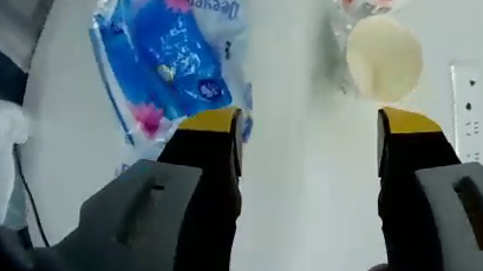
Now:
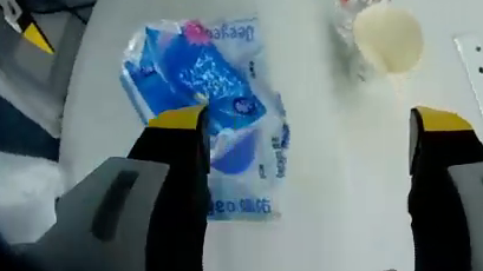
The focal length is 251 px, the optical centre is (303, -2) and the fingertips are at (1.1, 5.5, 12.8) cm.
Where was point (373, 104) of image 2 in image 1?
[349, 115]
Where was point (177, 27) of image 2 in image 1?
out of view
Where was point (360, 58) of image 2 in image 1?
[347, 71]
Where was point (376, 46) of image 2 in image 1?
[368, 62]
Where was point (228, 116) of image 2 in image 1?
[190, 97]
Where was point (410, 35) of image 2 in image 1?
[407, 61]
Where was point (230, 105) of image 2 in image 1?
[195, 86]
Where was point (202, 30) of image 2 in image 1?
out of view
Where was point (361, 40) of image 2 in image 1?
[353, 53]
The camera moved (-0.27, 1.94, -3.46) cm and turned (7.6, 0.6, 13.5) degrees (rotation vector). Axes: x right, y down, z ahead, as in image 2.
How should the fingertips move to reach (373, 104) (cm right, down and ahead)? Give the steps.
Match in image 1: (349, 115)
Lens distortion: significant, but it mostly cancels in the depth
Corrected for the turn = (349, 115) rotated by (-7.6, -0.6, -13.5) degrees = (381, 143)
Shift in y = 143 − 104 = 39 px
Pixels from centre = 143 − (-2) = 145 px
Depth = (focal length × move down − pixels from centre × move ahead) / shift = (251 × 1.94 − 145 × (-3.46)) / 39 = (486.94 − (-501.7)) / 39 = 988.64 / 39 = 25.3 cm
Right of the camera ≈ 7.8 cm
Down from the camera ≈ 11.8 cm
From the fingertips = (right, down, depth) − fingertips = (7.8, 11.8, 25.3) − (1.1, 5.5, 12.8) = (6.7, 6.3, 12.5) cm
Between the fingers? no
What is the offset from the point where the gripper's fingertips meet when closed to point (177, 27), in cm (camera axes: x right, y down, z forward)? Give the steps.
Match in image 1: out of view, so can't triangulate
Depth ≈ 23.7 cm
Right of the camera ≈ -13.2 cm
Down from the camera ≈ 3.0 cm
From the fingertips = (right, down, depth) − fingertips = (-13.2, 3.0, 23.7) − (1.1, 5.5, 12.8) = (-14.3, -2.5, 10.9) cm
Between the fingers? no
